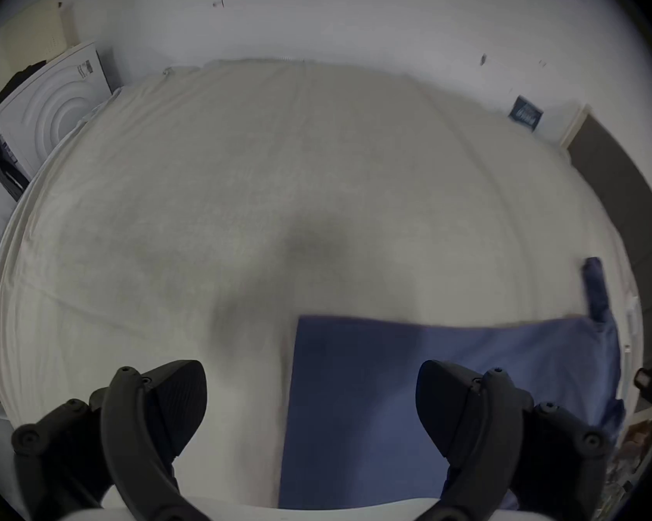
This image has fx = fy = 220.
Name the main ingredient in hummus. Chickpeas.
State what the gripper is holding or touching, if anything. The grippers don't appear to be holding anything.
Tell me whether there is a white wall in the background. Yes, there is.
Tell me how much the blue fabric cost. Can't tell from the photo.
Figure out whether the spot at pixel [201, 141] or the shirt at pixel [378, 382] is nearer the camera. shirt at pixel [378, 382]
whats closer to the camera the spot at pixel [316, 198] or the spot at pixel [460, 313] spot at pixel [460, 313]
